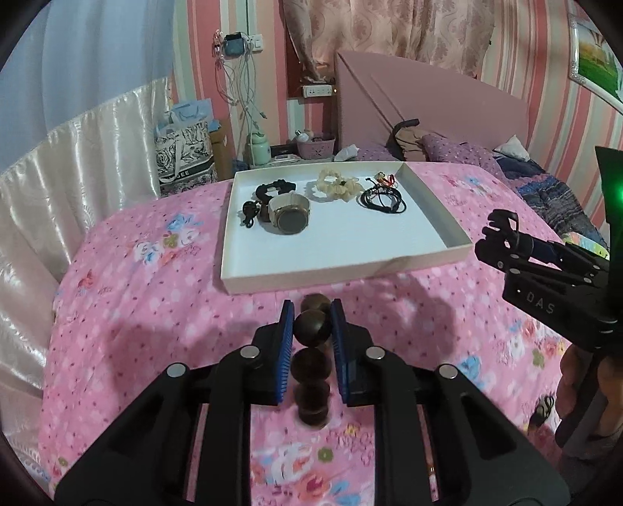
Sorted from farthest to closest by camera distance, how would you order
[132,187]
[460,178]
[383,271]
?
[132,187] → [460,178] → [383,271]

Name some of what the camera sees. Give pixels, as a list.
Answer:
- wooden bead bracelet (311, 362)

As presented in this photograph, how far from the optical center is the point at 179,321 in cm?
23.5

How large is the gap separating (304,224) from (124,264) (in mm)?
280

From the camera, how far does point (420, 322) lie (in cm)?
24.1

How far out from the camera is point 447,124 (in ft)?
3.855

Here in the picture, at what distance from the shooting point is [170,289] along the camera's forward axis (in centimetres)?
26.2

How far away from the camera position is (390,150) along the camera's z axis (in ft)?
3.743

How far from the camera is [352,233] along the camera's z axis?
0.339m

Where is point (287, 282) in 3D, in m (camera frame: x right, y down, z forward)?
(-0.026, 0.037, 0.264)

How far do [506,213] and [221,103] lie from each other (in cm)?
119.4

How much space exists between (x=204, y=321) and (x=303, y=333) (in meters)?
0.176

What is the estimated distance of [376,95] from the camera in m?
1.002

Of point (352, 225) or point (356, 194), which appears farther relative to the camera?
point (356, 194)

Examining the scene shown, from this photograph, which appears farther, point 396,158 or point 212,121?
point 396,158

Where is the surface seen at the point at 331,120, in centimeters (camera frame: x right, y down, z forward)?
(11.1, -68.0, 114.9)

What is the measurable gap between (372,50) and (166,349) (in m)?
1.419

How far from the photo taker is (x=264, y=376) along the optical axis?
0.068 meters
